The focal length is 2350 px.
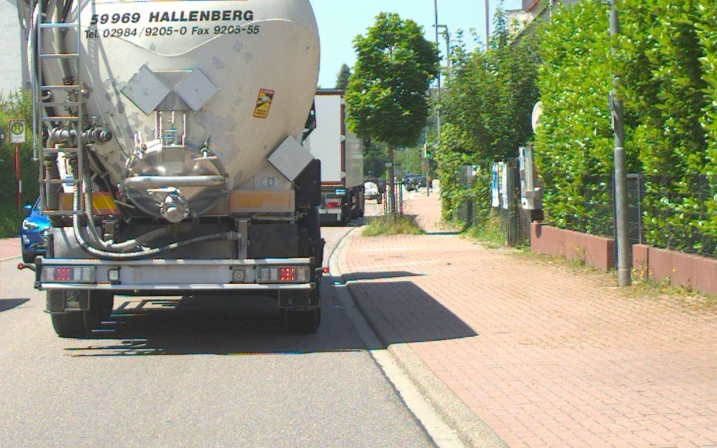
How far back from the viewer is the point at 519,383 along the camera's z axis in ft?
53.0

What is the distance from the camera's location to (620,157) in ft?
102

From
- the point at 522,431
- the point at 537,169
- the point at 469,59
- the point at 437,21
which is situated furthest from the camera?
the point at 437,21

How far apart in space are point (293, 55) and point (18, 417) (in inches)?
221

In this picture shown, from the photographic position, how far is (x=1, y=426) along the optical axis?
14.1 meters

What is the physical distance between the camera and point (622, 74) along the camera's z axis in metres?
31.7

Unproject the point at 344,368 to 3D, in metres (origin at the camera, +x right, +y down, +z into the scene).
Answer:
(-0.11, 1.11, 18.21)

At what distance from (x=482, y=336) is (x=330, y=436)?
731 cm

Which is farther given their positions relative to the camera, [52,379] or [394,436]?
[52,379]

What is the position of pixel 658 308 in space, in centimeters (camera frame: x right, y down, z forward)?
(292, 81, 2296)

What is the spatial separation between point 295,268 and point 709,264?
6719 millimetres

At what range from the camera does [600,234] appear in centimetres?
3369

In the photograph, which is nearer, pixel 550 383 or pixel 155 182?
pixel 550 383

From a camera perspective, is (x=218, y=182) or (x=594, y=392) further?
(x=218, y=182)

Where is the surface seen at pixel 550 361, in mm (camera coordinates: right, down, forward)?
(1446, 1035, 17805)

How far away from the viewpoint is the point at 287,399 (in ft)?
51.5

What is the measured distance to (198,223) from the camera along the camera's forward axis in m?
21.8

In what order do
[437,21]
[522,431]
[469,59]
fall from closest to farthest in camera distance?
[522,431]
[469,59]
[437,21]

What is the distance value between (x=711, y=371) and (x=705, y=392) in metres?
1.52

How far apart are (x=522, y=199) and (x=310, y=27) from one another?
26866mm

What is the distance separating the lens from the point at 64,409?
599 inches

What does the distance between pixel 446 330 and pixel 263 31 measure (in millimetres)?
3868

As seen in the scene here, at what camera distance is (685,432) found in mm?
12767
